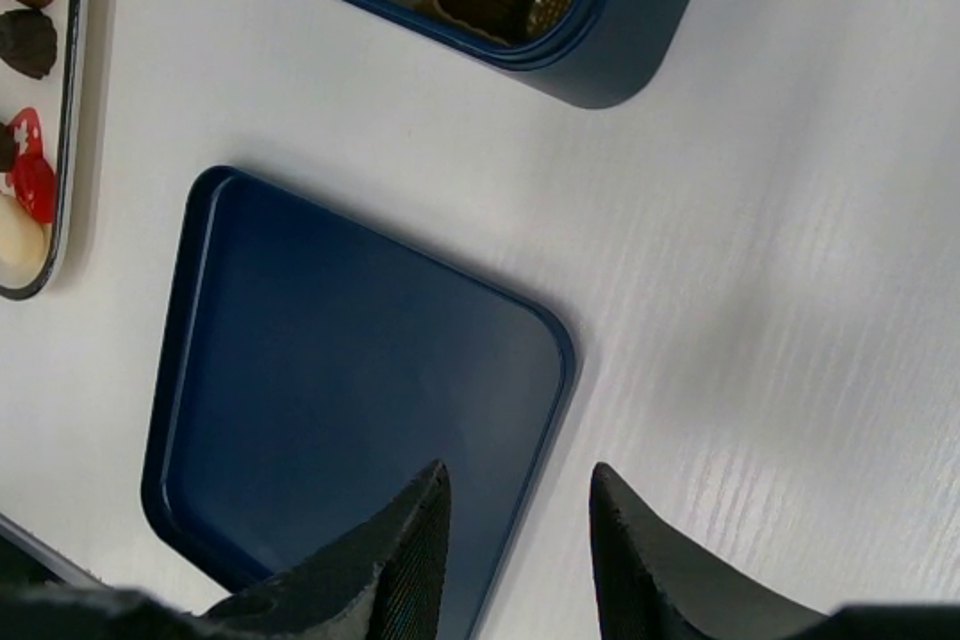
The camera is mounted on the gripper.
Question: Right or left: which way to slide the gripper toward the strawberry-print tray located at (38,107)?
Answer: Left.

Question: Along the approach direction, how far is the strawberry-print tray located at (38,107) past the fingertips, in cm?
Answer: 23.9 cm.

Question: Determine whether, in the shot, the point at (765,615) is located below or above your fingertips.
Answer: Below.

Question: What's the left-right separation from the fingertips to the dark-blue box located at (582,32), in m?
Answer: Right: 0.015 m.

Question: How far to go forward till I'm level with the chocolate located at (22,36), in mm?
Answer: 244 mm.

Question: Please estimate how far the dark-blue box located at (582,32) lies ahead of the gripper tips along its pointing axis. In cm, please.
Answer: 9.0 cm.

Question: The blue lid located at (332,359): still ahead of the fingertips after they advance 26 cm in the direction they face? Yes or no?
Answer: No.

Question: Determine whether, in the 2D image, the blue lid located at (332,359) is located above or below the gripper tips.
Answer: Above.

